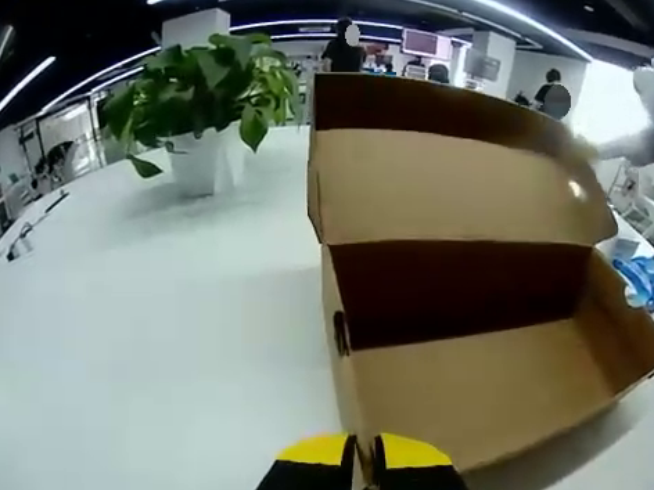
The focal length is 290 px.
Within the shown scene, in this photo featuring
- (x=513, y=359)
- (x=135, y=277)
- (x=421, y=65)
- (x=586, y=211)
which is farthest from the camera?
(x=421, y=65)

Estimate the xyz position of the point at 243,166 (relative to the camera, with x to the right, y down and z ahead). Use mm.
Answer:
(-172, -163, 568)

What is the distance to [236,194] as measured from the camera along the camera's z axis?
0.501 m

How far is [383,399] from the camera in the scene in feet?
0.594

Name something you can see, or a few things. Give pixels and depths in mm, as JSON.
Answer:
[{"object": "white round desk", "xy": [117, 341], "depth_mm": 240}]

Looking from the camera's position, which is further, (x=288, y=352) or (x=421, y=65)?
(x=421, y=65)

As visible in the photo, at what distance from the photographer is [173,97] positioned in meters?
0.343

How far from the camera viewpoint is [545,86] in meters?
2.194

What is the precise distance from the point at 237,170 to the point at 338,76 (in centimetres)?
35.7

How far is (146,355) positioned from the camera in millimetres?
228

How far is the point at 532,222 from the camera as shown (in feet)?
0.743

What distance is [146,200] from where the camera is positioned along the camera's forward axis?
1.737ft

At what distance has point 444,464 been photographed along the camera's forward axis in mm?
67

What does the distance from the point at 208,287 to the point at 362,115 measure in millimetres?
235

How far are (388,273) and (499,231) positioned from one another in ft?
0.346

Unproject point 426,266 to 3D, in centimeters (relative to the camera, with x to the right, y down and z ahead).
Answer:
(7.1, 1.4, 20.2)

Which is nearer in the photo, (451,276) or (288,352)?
(451,276)

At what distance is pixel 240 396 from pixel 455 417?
0.534 ft
